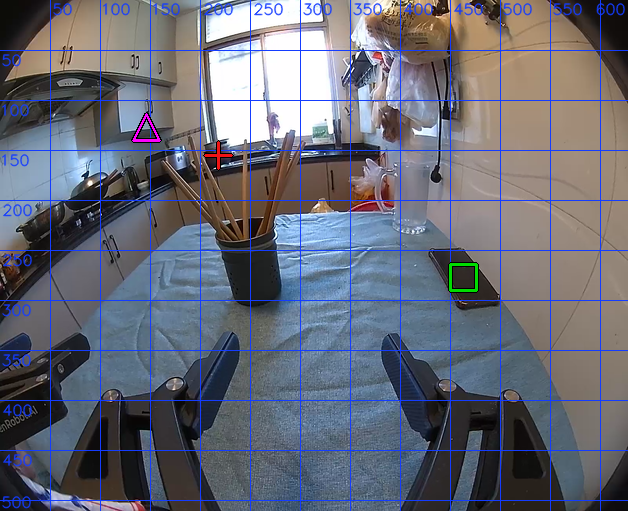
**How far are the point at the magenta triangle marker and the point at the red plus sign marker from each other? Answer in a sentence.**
The distance of the point at the magenta triangle marker from the point at the red plus sign marker is about 683 millimetres.

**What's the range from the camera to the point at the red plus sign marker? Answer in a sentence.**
Measured from the camera, the point at the red plus sign marker is 1666 millimetres away.

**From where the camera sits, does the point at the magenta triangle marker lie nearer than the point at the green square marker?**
No

